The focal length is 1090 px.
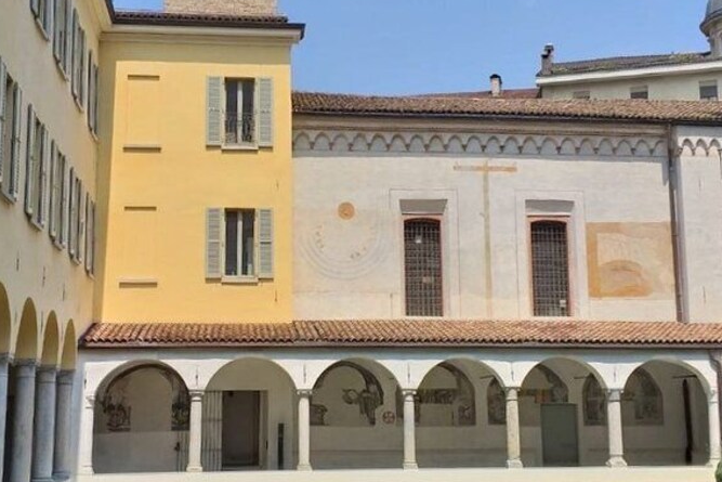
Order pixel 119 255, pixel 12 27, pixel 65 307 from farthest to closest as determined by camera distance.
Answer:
pixel 119 255 → pixel 65 307 → pixel 12 27

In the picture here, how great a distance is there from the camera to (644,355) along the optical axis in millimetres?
25809

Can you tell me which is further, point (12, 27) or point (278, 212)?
point (278, 212)

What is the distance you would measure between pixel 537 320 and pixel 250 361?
734 cm

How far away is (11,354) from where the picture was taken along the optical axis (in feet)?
53.3

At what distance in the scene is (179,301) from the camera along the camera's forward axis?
25883 mm

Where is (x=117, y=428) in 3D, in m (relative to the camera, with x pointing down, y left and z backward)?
(4.43, 5.76, -25.72)

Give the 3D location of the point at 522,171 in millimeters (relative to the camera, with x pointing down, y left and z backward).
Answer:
(-1810, -4211, -28433)

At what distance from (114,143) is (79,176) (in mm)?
3305

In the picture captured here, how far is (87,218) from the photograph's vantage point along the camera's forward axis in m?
24.5

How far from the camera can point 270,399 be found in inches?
1039

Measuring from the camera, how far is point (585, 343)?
2538 centimetres

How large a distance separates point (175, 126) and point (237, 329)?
5.35 meters

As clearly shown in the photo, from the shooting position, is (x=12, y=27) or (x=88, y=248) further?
(x=88, y=248)

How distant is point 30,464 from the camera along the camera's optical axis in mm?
19480

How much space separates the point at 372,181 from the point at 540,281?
507cm

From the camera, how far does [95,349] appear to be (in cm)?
2383

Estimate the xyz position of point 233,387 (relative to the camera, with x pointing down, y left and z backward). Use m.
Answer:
(3.53, 3.09, -26.30)

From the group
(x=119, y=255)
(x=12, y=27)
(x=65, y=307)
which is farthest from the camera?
(x=119, y=255)

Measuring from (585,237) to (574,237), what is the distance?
281 mm

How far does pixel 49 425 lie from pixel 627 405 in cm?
1491

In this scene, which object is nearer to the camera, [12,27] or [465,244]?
[12,27]

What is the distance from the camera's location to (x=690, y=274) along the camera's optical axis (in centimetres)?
2797
